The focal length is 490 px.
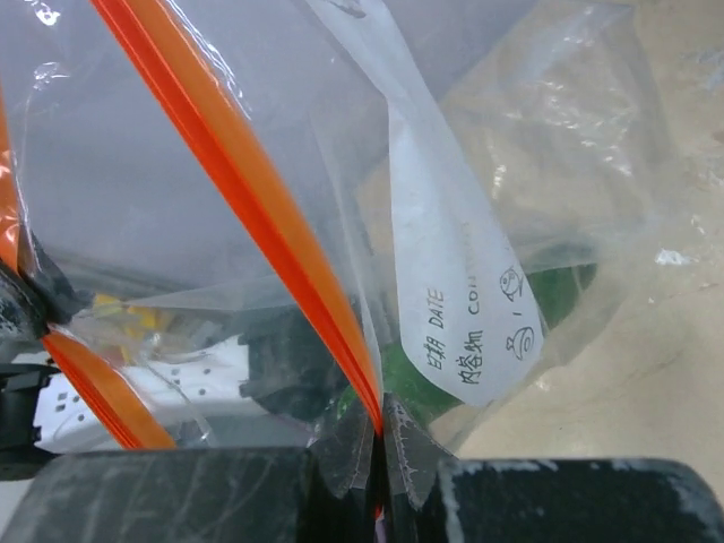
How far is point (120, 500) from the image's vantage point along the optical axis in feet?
0.107

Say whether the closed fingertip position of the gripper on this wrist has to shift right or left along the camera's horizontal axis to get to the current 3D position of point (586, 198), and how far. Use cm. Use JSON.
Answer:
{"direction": "right", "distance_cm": 17.6}

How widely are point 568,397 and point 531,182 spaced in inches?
6.81

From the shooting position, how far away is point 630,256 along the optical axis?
14.47 inches

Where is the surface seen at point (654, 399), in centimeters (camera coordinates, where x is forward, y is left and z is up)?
(32.9, -20.4, -8.9)

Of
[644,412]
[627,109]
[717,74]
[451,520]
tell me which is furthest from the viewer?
[627,109]

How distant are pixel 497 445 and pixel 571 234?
0.185 metres

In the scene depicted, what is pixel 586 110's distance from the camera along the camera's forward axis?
0.406 meters

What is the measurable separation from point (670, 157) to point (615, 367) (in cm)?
16.8

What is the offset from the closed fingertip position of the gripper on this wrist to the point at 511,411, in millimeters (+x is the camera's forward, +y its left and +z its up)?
(260, -121, -80)

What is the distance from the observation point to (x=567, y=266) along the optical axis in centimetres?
36.8

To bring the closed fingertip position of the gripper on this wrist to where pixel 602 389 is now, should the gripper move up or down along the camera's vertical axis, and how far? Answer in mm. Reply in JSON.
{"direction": "down", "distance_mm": 51}

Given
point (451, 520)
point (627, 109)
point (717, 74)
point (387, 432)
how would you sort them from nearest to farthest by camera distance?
1. point (451, 520)
2. point (387, 432)
3. point (717, 74)
4. point (627, 109)

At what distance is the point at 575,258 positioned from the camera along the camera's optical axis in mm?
371

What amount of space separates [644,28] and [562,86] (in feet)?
0.297

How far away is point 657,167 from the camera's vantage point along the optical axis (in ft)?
1.219

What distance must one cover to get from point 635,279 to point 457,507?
387mm

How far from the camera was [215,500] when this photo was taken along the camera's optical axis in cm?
3.3

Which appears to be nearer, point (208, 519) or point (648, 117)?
point (208, 519)

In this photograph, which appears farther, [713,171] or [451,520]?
[713,171]

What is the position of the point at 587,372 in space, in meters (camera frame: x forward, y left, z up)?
(0.368, -0.174, -0.078)

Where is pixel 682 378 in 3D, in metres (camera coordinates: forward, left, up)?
(0.320, -0.218, -0.073)

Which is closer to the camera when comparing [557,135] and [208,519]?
[208,519]

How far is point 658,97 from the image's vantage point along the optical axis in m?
0.387

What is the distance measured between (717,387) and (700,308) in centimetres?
5.4

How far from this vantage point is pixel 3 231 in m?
0.132

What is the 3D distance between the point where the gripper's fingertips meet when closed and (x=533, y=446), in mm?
290
